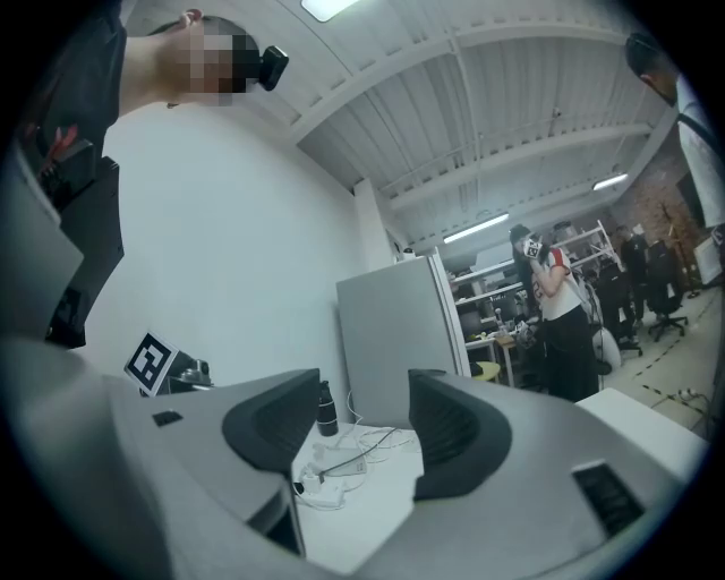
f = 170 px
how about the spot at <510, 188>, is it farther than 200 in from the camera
No
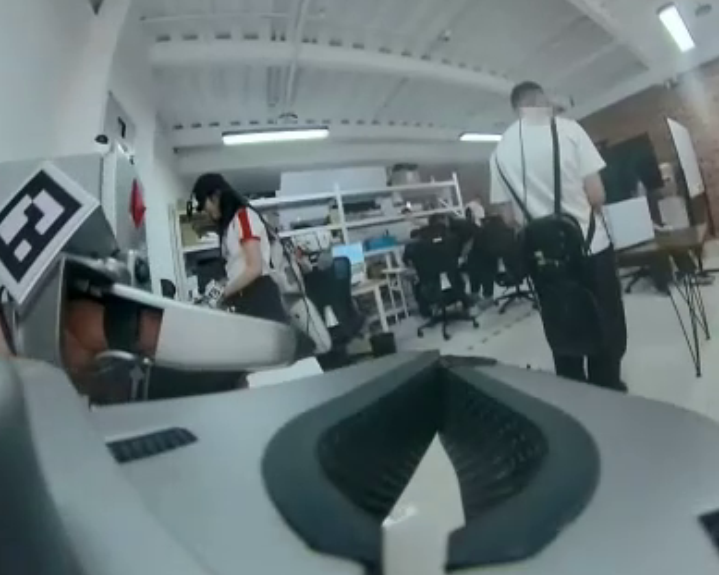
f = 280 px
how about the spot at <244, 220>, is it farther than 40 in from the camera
Yes
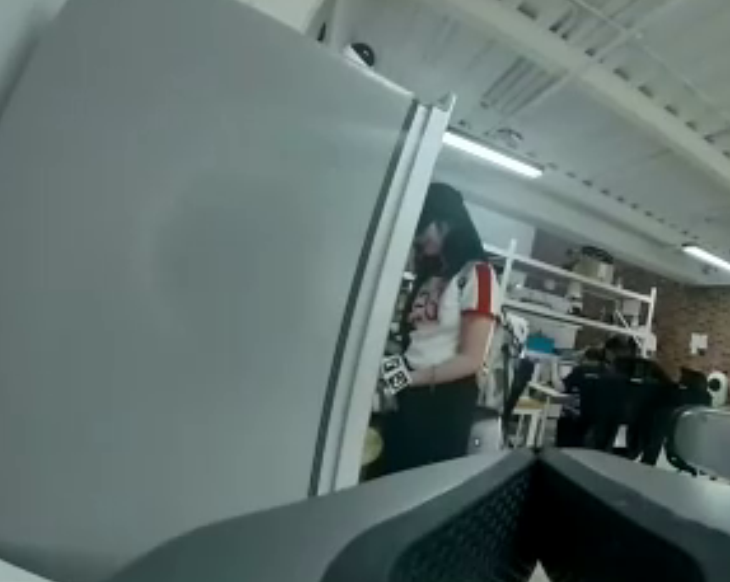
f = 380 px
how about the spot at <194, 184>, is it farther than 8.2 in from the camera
Yes
